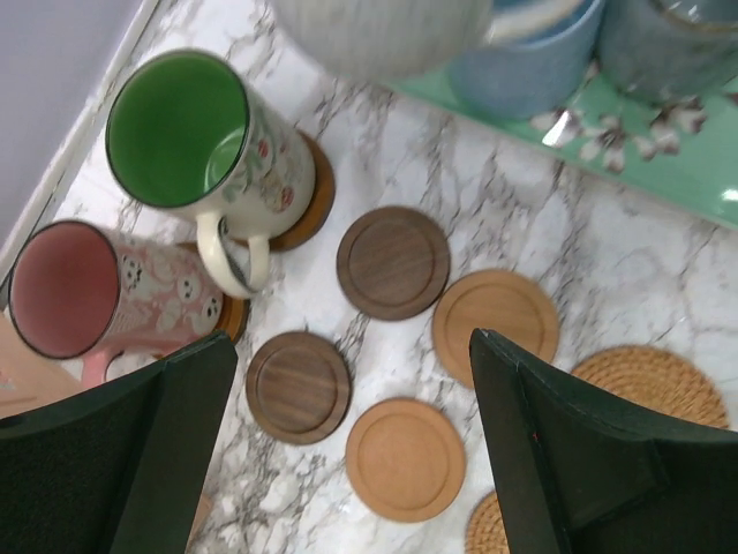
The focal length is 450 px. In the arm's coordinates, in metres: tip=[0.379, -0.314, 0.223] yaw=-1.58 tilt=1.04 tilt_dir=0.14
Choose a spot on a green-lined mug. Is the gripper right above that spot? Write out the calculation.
Green-lined mug: at (198, 149)
Where the gripper would land: (426, 344)
Gap right in the image ≈ -0.170 m
Gap up in the image ≈ 0.154 m
Image right, in the arm's axes = (cos(yaw), sin(yaw)) = (cos(-1.58), sin(-1.58)) = (-0.009, -1.000)
Image up, in the arm's axes = (-sin(yaw), cos(yaw)) = (1.000, -0.009)
Move = gap right · image right + gap up · image up = -0.170 · (-0.009, -1.000) + 0.154 · (1.000, -0.009) = (0.156, 0.169) m
Target = tip + move = (0.379, -0.314) + (0.156, 0.169) = (0.535, -0.145) m
Length of the move = √(0.156² + 0.169²) = 0.230 m
Lined up (within 0.02 m)? 0.230 ≥ 0.02, so no
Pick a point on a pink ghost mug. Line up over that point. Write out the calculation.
Pink ghost mug: at (96, 293)
Where the gripper would land: (426, 344)
Gap right in the image ≈ -0.196 m
Gap up in the image ≈ 0.033 m
Image right, in the arm's axes = (cos(yaw), sin(yaw)) = (cos(-1.58), sin(-1.58)) = (-0.009, -1.000)
Image up, in the arm's axes = (-sin(yaw), cos(yaw)) = (1.000, -0.009)
Move = gap right · image right + gap up · image up = -0.196 · (-0.009, -1.000) + 0.033 · (1.000, -0.009) = (0.035, 0.196) m
Target = tip + move = (0.379, -0.314) + (0.035, 0.196) = (0.414, -0.118) m
Length of the move = √(0.035² + 0.196²) = 0.199 m
Lined up already (within 0.02 m)? 0.199 ≥ 0.02, so no
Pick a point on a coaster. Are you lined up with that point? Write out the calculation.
Coaster: at (406, 458)
Where the gripper would land: (426, 344)
Gap right in the image ≈ -0.016 m
Gap up in the image ≈ -0.084 m
Image right, in the arm's axes = (cos(yaw), sin(yaw)) = (cos(-1.58), sin(-1.58)) = (-0.009, -1.000)
Image up, in the arm's axes = (-sin(yaw), cos(yaw)) = (1.000, -0.009)
Move = gap right · image right + gap up · image up = -0.016 · (-0.009, -1.000) + (-0.084) · (1.000, -0.009) = (-0.084, 0.017) m
Target = tip + move = (0.379, -0.314) + (-0.084, 0.017) = (0.295, -0.297) m
Length of the move = √((-0.084)² + 0.017²) = 0.086 m
Lined up (within 0.02 m)? 0.086 ≥ 0.02, so no
